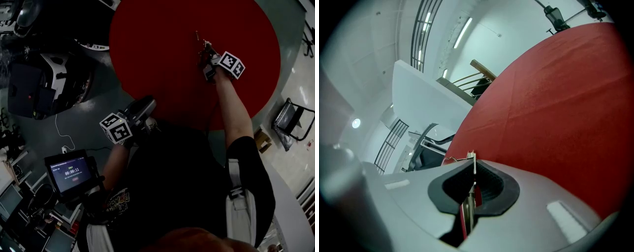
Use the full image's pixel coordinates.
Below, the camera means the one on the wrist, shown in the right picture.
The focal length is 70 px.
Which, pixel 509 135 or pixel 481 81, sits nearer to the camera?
pixel 509 135

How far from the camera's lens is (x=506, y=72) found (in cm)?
35.0

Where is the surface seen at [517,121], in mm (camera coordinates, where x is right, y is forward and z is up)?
(70, 121, 4)

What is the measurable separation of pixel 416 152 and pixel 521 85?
0.992 m

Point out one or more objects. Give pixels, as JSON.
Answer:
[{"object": "red table", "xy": [555, 108]}]

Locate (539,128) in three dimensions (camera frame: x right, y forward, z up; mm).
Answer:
(81, 80, -6)

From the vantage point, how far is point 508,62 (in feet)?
7.506

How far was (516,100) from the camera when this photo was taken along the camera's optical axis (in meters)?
0.154

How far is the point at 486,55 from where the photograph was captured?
2303mm

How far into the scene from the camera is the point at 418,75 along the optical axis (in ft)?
2.265

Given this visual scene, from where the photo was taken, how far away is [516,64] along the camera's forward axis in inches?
11.44

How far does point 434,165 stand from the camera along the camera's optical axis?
688 mm

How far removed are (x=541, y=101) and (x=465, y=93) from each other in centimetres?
101.3

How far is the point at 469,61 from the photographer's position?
8.703ft

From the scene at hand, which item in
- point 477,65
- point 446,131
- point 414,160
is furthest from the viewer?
point 477,65

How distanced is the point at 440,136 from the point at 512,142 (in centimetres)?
89.7

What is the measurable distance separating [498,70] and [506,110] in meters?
3.429

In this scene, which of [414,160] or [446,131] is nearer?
[414,160]
